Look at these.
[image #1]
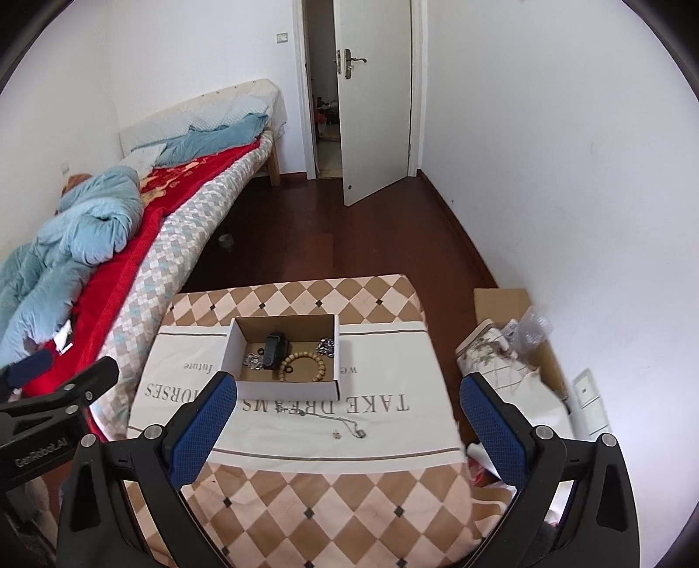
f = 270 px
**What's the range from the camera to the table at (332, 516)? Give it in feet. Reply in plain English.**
Its depth is about 0.9 ft.

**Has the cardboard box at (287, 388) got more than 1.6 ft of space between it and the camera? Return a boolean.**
false

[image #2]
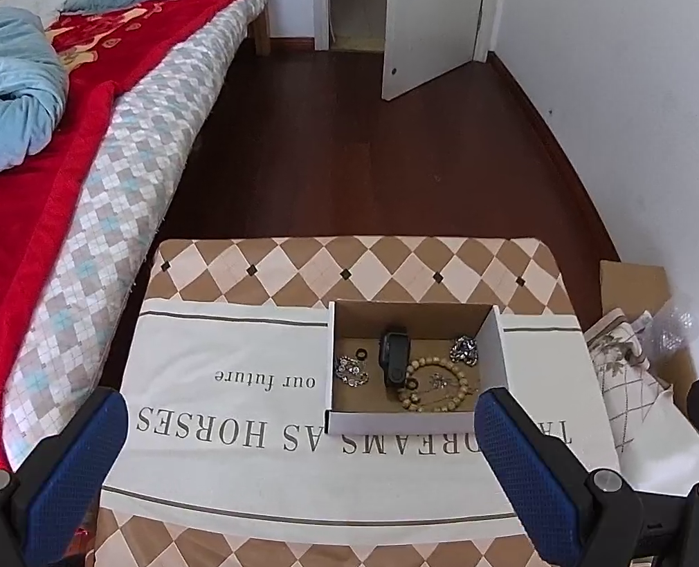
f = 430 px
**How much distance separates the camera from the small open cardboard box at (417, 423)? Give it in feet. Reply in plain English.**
Maybe 1.3 ft.

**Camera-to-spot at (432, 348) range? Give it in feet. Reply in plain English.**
Roughly 1.6 ft from the viewpoint.

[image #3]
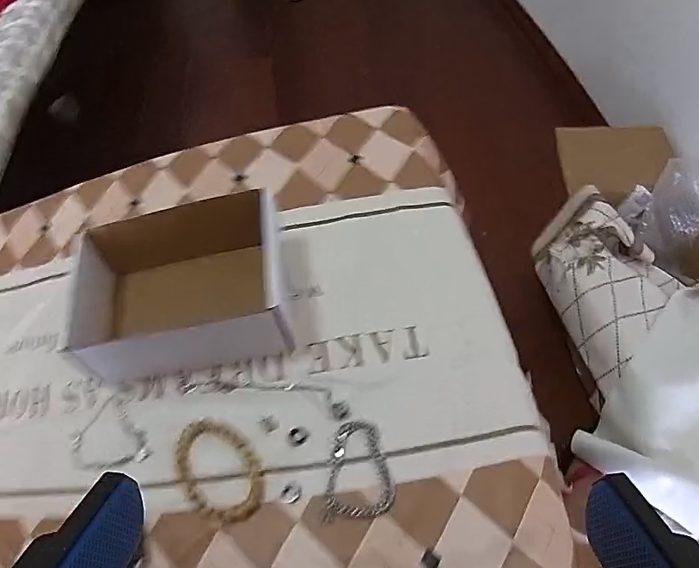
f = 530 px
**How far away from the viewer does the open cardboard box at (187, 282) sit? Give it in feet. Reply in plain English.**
Roughly 1.6 ft from the viewpoint.

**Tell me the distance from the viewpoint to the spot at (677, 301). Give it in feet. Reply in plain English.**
I'd say 2.3 ft.

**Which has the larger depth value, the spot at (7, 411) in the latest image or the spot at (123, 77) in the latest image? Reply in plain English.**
That's the spot at (123, 77) in the latest image.

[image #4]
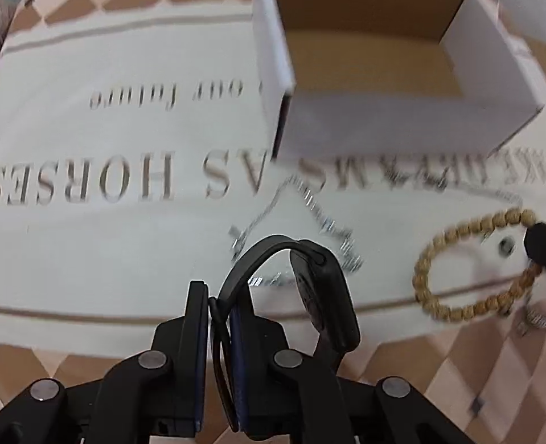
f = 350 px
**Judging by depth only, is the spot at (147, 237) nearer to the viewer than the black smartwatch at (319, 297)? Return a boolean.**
false

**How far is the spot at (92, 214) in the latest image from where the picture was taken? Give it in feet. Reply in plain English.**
It's roughly 0.6 ft from the lens.

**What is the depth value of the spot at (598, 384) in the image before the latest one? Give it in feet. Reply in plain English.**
It's 2.3 ft away.

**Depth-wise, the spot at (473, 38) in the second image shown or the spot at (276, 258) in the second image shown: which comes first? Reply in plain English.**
the spot at (276, 258) in the second image shown

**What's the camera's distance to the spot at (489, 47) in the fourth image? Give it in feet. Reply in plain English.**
I'd say 0.7 ft.

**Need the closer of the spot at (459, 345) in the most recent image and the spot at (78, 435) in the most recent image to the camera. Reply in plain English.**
It looks like the spot at (78, 435) in the most recent image is nearer.

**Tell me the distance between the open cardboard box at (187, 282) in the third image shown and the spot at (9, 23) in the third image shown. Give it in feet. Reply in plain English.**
Just about 3.0 ft.

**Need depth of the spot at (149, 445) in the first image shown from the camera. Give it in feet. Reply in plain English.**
About 0.2 ft from the camera.

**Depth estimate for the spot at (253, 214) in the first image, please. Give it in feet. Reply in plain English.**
Estimated at 5.8 ft.

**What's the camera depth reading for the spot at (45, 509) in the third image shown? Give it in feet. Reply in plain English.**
Estimated at 1.2 ft.

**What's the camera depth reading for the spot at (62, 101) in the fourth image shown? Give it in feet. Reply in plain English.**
Maybe 0.7 ft.

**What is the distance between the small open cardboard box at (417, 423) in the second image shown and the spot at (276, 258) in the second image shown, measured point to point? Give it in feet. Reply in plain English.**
About 0.9 ft apart.

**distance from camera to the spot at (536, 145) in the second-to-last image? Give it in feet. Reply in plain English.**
Estimated at 3.8 ft.

